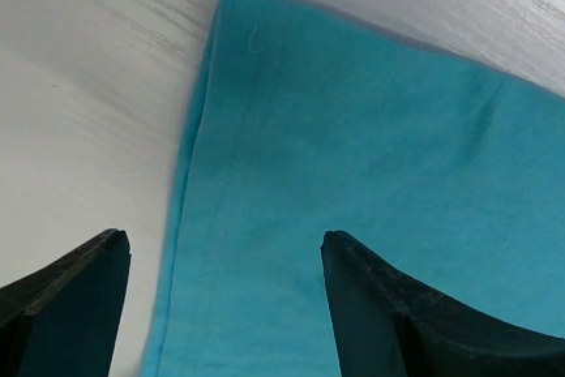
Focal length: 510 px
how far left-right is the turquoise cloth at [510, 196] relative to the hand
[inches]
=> 3.8 to the right
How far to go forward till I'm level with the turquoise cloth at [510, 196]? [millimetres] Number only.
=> 23
